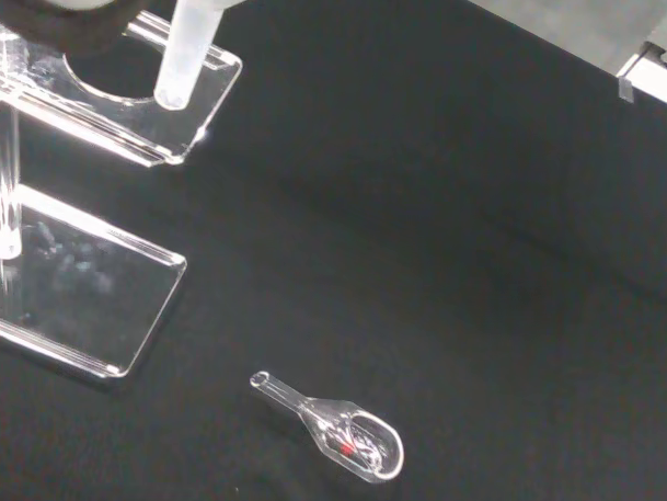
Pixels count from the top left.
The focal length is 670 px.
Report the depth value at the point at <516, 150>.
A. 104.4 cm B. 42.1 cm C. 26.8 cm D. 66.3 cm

D. 66.3 cm

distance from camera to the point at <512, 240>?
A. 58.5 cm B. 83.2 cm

A. 58.5 cm

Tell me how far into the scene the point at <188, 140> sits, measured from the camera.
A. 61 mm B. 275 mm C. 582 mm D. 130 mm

B. 275 mm

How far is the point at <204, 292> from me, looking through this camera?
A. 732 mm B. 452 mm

B. 452 mm

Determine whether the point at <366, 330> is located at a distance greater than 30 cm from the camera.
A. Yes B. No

A. Yes

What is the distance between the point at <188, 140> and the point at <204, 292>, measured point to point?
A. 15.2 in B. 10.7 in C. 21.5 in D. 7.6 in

D. 7.6 in

